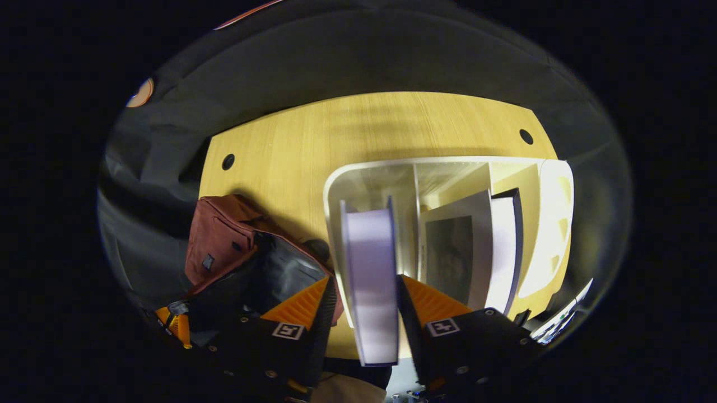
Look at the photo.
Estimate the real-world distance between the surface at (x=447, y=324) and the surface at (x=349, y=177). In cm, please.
Looks like 16.1 centimeters.
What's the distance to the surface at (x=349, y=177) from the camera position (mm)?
Roughly 178 millimeters from the viewpoint.
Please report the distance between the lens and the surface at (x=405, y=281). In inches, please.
It's 5.0 inches away.
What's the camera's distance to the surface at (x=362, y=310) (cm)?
About 12.0 centimeters.
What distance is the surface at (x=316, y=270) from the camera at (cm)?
Somewhere near 29.2 centimeters.
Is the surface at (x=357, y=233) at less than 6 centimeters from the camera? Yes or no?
No
